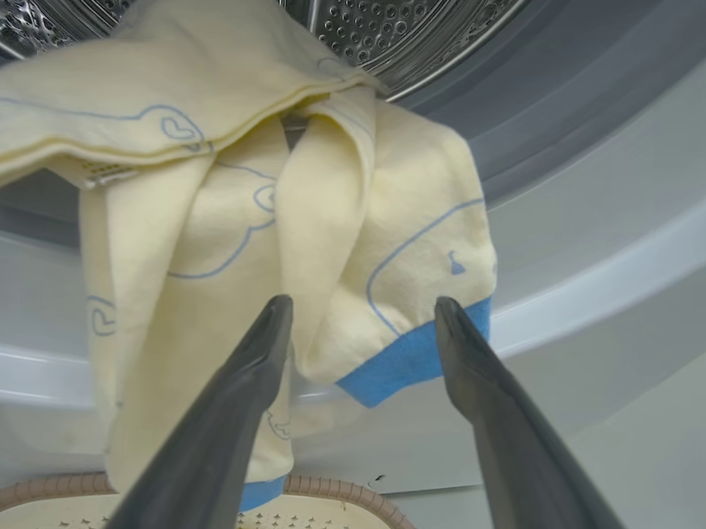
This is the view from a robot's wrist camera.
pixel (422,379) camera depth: 6 inches
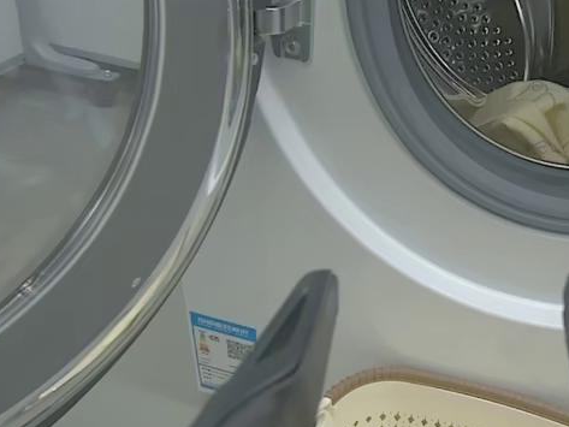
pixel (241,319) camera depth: 22 inches
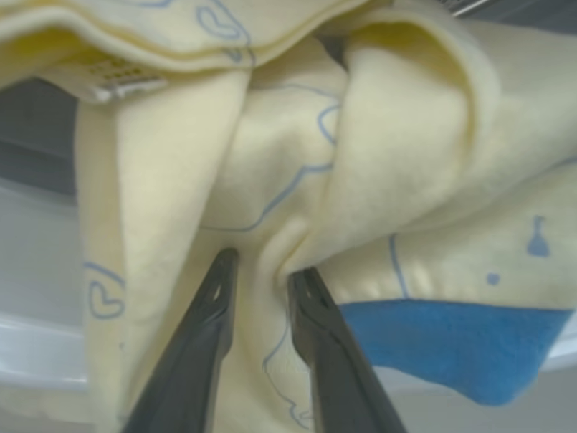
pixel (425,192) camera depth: 3 inches
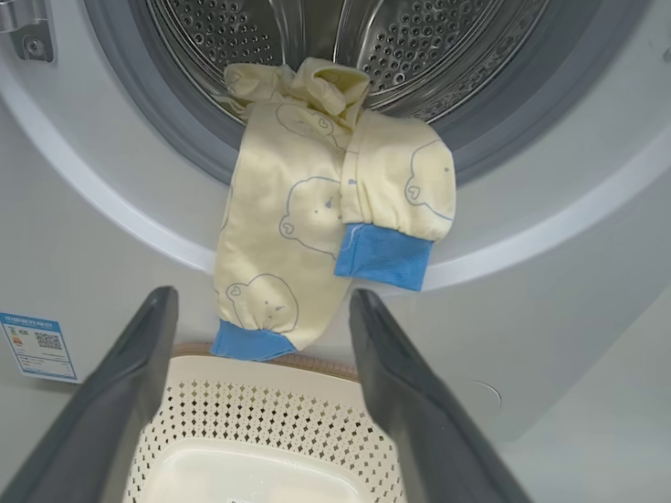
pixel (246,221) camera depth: 13 inches
